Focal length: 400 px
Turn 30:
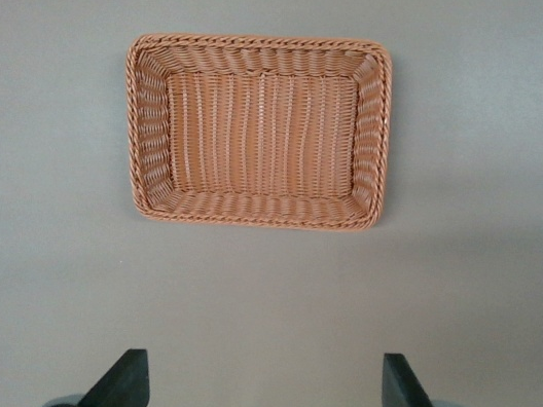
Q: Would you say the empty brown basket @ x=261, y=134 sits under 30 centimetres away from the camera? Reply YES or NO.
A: NO
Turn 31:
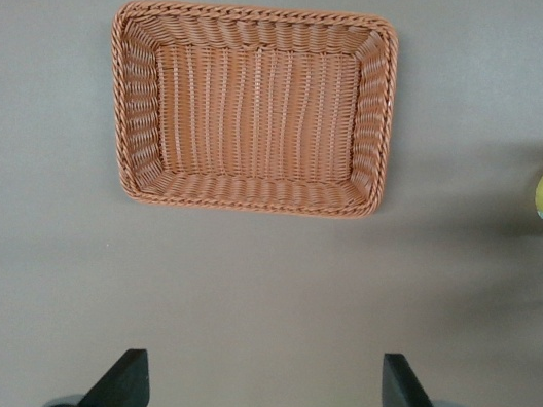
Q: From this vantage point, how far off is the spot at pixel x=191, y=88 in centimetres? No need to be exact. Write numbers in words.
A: fifty-six centimetres
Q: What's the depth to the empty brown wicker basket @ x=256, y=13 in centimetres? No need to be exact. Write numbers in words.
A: forty-eight centimetres
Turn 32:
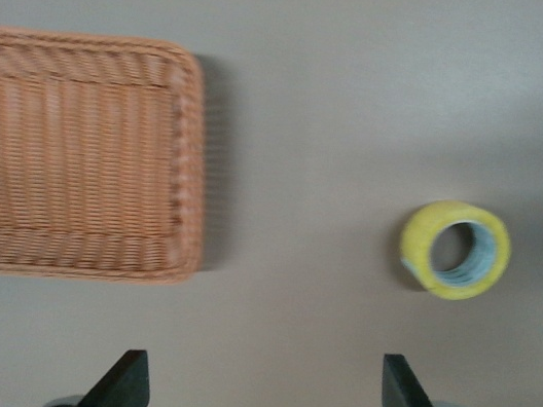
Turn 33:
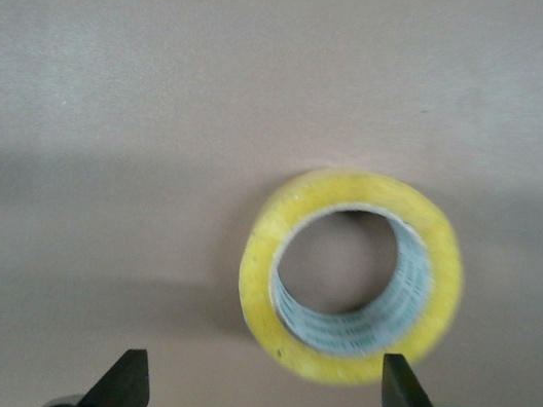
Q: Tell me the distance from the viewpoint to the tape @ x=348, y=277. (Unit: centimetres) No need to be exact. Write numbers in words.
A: twenty-four centimetres
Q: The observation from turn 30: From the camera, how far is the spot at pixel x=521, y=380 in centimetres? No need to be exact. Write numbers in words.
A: sixty-one centimetres
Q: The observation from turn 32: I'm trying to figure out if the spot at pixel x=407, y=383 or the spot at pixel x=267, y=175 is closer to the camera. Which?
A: the spot at pixel x=407, y=383
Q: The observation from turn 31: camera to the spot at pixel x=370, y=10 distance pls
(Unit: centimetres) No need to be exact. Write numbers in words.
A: fifty-three centimetres
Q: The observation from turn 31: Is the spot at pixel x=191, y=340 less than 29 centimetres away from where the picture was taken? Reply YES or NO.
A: NO
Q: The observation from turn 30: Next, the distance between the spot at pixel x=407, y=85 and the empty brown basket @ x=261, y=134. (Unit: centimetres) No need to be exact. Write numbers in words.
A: twenty-two centimetres
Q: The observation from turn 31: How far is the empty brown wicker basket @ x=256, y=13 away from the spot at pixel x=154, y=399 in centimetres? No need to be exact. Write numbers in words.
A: sixty-two centimetres
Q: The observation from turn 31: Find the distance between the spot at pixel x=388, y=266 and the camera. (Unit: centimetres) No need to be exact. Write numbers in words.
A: fifty-nine centimetres
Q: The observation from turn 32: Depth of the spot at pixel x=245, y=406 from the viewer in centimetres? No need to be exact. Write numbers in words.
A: fifty-two centimetres
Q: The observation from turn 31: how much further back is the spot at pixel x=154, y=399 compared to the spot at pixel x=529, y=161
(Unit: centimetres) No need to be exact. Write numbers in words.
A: twelve centimetres
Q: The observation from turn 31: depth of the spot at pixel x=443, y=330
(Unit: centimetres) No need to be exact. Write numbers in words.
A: sixty centimetres
